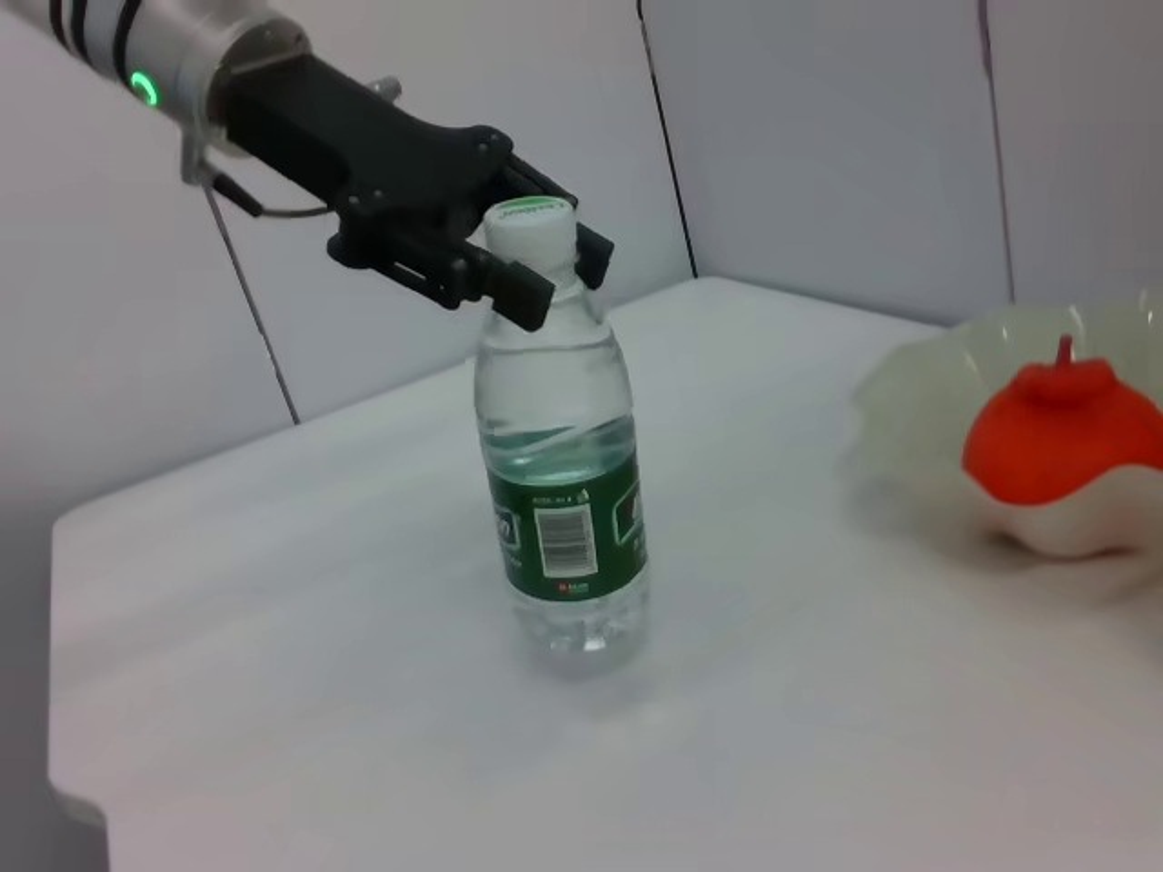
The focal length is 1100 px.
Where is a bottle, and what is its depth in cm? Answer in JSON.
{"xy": [555, 404], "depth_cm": 43.3}
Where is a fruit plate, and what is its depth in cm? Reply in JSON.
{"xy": [918, 404], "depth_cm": 57.5}
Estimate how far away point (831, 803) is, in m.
0.383
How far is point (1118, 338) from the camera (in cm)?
58.3
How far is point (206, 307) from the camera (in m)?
0.881
